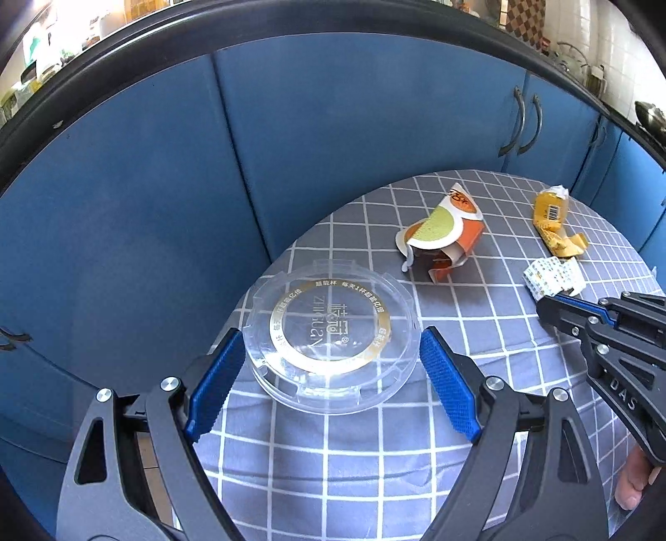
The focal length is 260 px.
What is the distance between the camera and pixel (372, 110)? 0.179 m.
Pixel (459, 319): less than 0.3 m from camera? Yes.
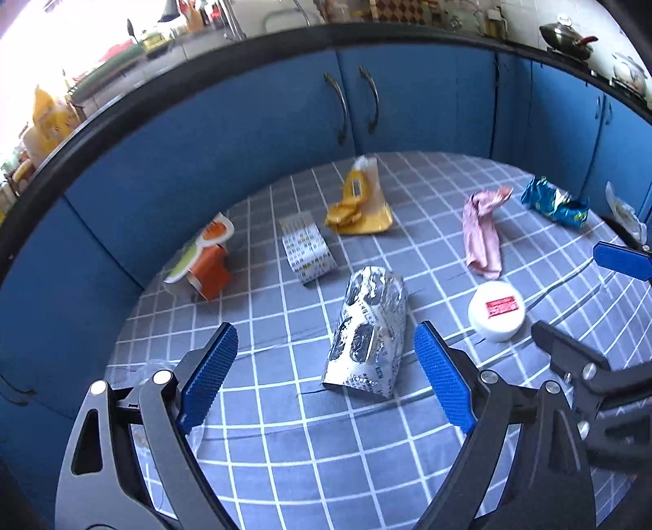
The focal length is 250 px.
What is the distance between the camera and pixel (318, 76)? 0.261 m.
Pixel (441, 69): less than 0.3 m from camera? No.
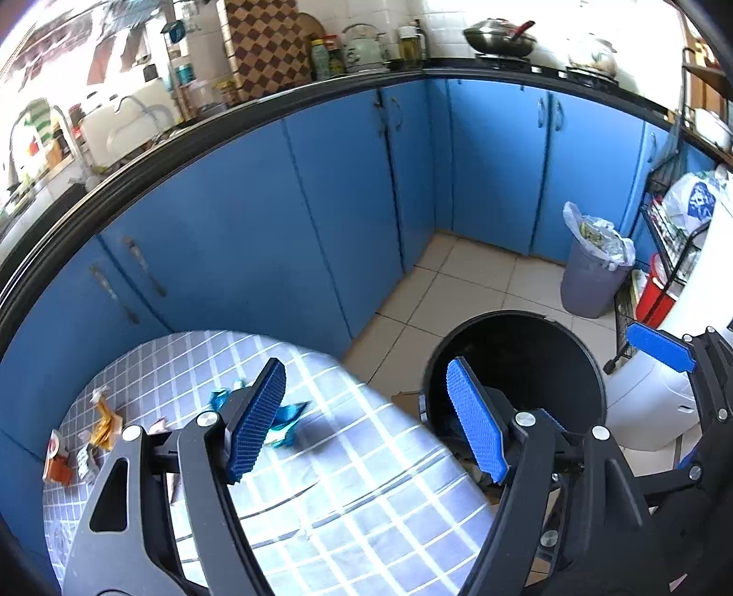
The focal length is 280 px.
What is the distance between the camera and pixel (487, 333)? 0.335 m.
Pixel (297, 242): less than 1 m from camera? Yes.
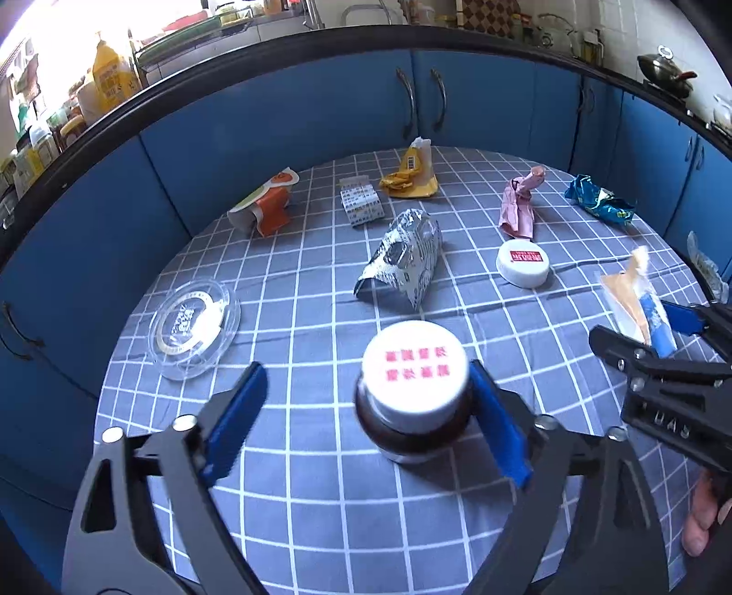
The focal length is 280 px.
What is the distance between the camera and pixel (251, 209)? 0.224 m.
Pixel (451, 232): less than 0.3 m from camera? Yes.
